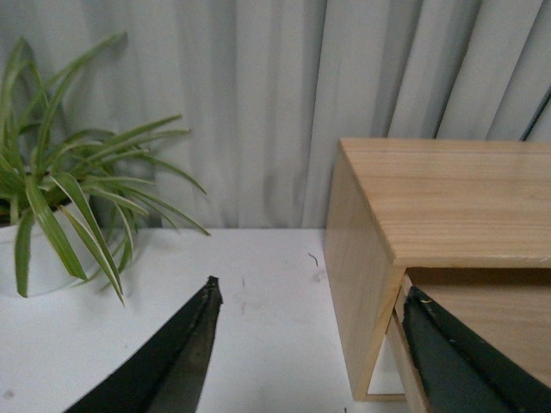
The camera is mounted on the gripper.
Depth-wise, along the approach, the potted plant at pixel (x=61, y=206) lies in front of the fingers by 300 millimeters.
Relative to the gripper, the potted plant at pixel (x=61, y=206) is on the left.
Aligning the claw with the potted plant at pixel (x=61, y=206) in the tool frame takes 279 millimeters to the left and 140 millimeters down.
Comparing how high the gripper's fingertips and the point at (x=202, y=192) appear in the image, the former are lower.
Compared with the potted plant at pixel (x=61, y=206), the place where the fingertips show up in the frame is lower.
